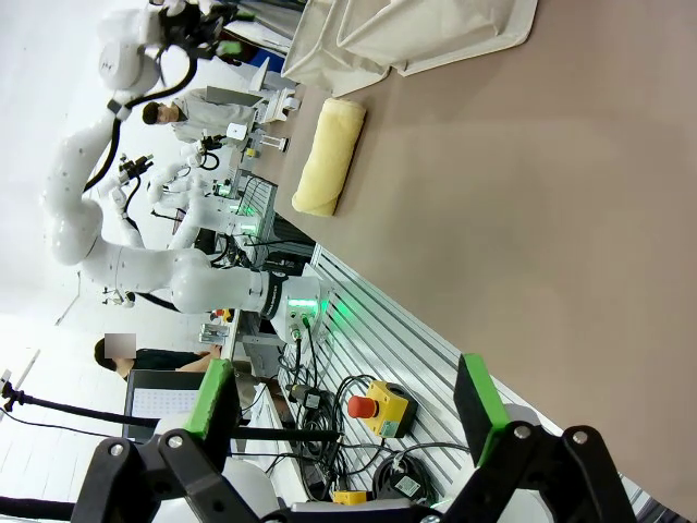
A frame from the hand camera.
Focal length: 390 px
With point column 594, row 368 set to zero depth, point column 46, row 124 sits at 139.1 inches.
As for point column 278, row 321 and point column 343, row 175, the farther away is point column 278, row 321.
Measured from the camera, point column 119, row 390 sits behind point column 606, row 409 by 135.7 inches.
In this image, the depth of point column 388, row 312 is roughly 30.3 inches.
The vector from point column 594, row 368 to point column 46, row 124 has a length of 223.7 inches.
